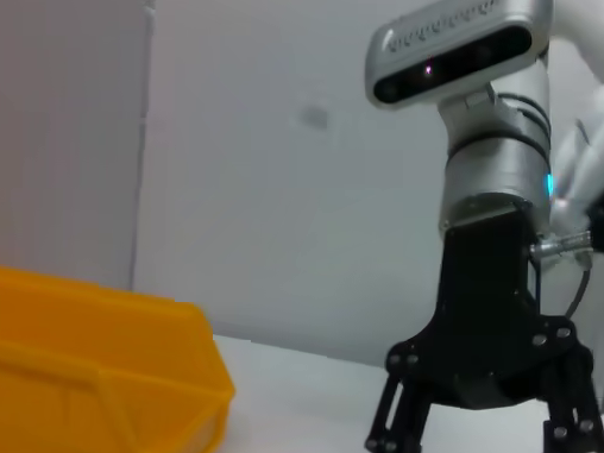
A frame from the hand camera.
the spot at column 193, row 126 depth (from camera) (meters) = 0.83
the spot at column 18, row 281/the spot at column 568, row 95 farther from lens = spot at column 568, row 95
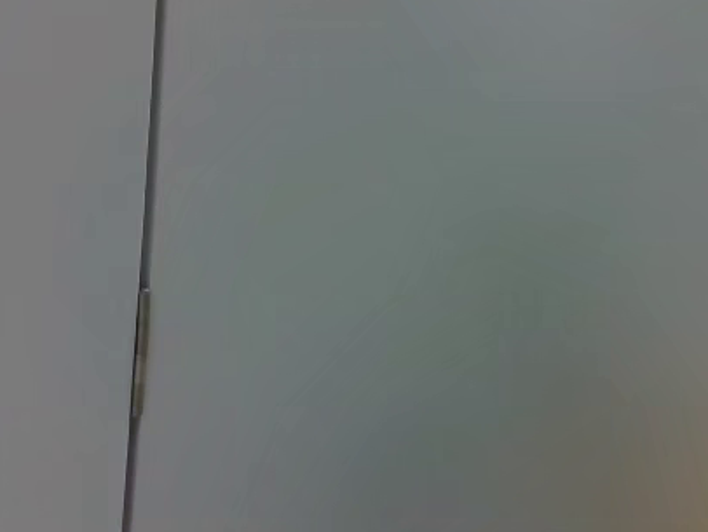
the spot at column 185, row 264 depth (from camera) (meters) = 0.39
the spot at column 98, row 447/the spot at column 564, row 49 farther from lens = spot at column 564, row 49
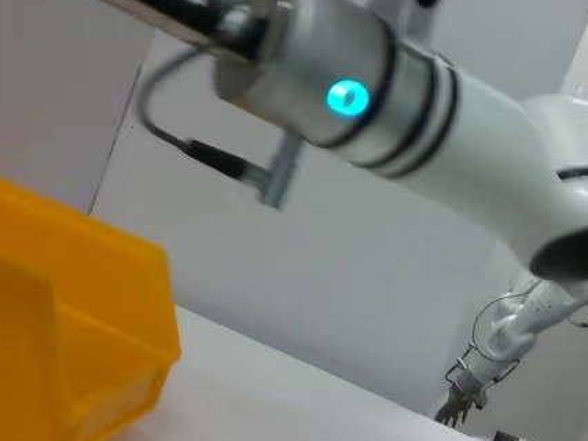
the spot at column 217, row 278 depth (from camera) (meters) = 0.86
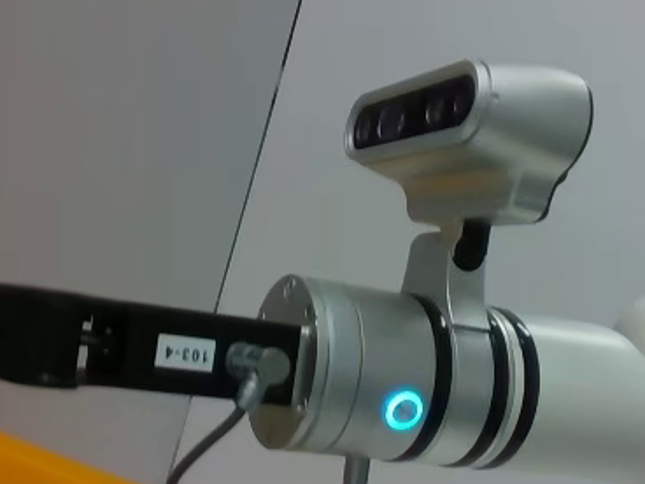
the spot at column 384, row 270 depth (from camera) (meters) = 0.86
